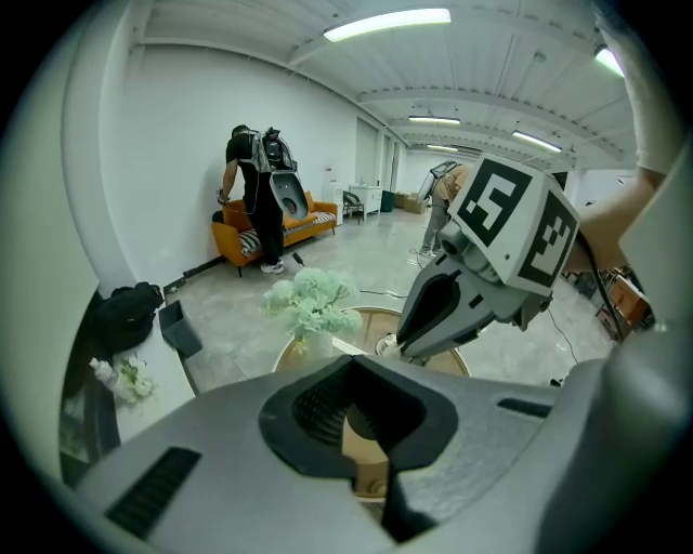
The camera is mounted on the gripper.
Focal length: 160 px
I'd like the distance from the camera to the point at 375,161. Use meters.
Around 4.45 m.
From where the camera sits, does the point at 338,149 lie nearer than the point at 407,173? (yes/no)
yes
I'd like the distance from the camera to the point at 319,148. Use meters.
About 2.61 m from the camera.
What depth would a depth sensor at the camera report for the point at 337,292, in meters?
Approximately 0.30 m.
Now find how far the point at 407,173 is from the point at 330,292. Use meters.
Approximately 7.02 m.
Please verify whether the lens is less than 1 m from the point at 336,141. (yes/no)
no
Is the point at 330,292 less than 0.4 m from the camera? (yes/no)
yes
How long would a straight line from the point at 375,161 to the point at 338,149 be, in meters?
Around 1.98 m, point to point.
